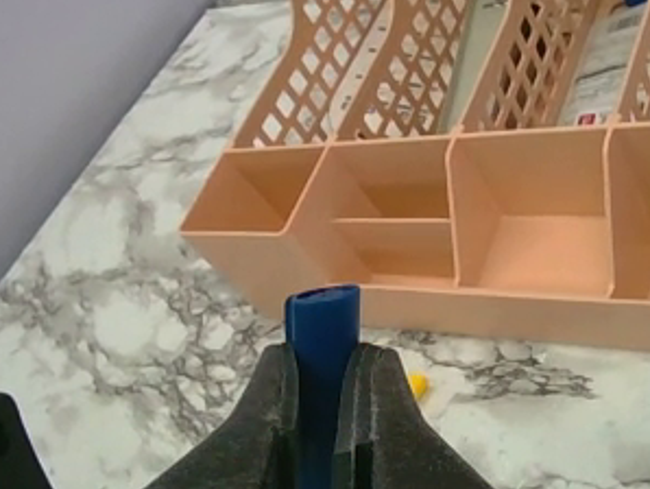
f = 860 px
(1) From where this photo was taken, how far away is point (x=437, y=177) in centimetres?
Solution: 45.1 cm
(2) Now determine: point (x=432, y=230) or point (x=121, y=184), which is farther from the camera?
Solution: Point (x=121, y=184)
(3) Please give distance of point (x=121, y=184) from point (x=430, y=182). Measure in centimetres.
Solution: 37.7 cm
(4) Now determine: point (x=459, y=409) or point (x=46, y=376), which is farther from the camera?
Solution: Point (x=46, y=376)
(5) Need depth of point (x=430, y=182) from the camera. Measure in centimetres.
Solution: 45.8 cm
(6) Find the distance between point (x=548, y=269) and the camera. Measure in centimetres.
Solution: 42.5 cm
